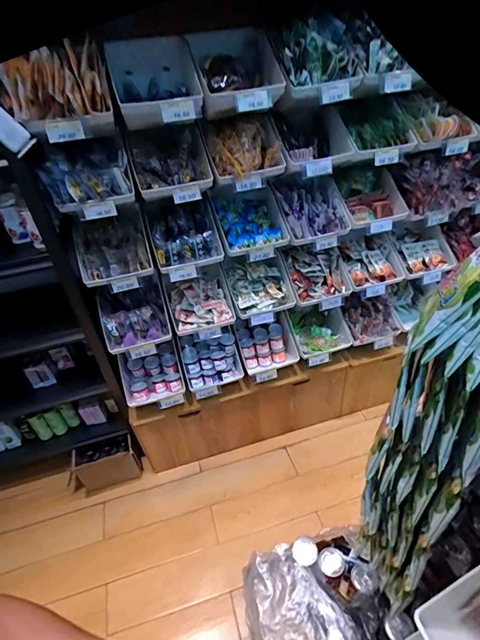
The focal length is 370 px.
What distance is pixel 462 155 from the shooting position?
48.46 inches

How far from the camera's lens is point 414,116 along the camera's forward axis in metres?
1.154

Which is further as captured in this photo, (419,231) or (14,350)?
(419,231)

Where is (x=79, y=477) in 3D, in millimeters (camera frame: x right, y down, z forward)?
(-655, 642, 1504)

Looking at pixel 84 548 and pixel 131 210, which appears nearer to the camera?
pixel 131 210

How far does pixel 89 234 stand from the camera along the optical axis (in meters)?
1.146

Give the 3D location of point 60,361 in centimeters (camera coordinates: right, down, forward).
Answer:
(-69.4, 15.8, 141.9)

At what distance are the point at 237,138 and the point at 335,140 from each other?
37.1 cm

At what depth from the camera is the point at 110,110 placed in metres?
0.900

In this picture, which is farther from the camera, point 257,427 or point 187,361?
point 257,427

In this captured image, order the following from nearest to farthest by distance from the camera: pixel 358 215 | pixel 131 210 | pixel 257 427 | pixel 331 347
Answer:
pixel 131 210 → pixel 358 215 → pixel 331 347 → pixel 257 427

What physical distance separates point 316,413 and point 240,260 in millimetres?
823

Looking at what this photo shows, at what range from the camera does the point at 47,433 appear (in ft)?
4.967

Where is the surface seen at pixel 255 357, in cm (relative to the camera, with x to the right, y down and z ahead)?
(6.0, 14.7, 144.5)

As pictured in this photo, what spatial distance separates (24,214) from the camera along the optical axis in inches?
37.01

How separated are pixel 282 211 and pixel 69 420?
118.9 centimetres

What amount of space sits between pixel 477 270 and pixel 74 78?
0.934 meters

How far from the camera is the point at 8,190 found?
0.972 meters

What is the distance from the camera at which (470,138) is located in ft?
3.891

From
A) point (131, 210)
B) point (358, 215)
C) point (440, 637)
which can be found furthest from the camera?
point (358, 215)

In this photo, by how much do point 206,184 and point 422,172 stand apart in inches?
28.55

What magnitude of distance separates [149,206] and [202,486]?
3.740ft

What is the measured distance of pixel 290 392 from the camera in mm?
1562
